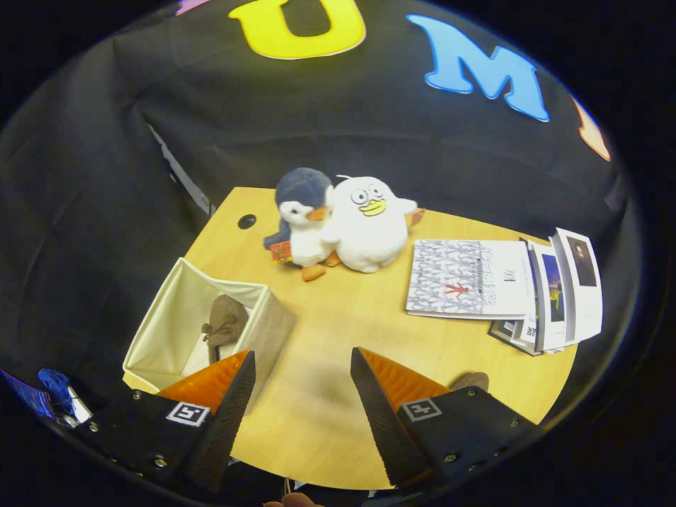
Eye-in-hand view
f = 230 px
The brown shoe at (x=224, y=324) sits 16 inches from the camera.
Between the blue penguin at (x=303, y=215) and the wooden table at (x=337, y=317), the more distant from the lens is the wooden table.
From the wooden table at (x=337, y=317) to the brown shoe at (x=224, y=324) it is 9 inches.
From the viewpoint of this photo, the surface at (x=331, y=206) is 15 inches away.
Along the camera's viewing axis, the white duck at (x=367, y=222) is 15 inches out.
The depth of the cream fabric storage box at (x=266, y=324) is 12 inches.
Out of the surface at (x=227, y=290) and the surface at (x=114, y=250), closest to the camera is the surface at (x=227, y=290).
